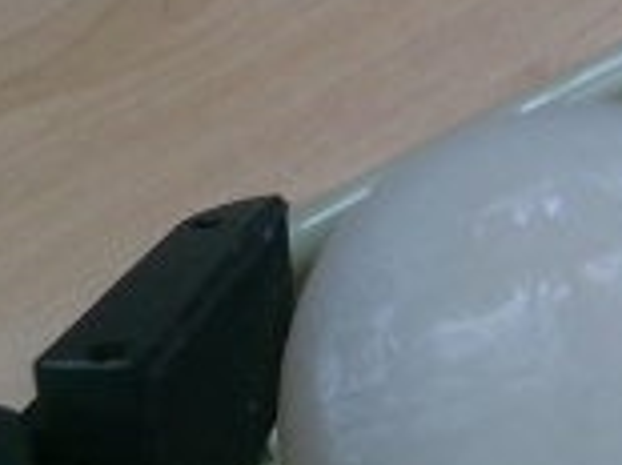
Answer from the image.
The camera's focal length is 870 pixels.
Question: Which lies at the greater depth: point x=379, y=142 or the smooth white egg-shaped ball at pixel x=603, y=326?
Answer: point x=379, y=142

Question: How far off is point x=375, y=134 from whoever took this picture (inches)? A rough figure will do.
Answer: 6

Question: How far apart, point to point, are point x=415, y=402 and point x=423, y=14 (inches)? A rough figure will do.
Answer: 4

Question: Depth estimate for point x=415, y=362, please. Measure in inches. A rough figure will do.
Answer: 3

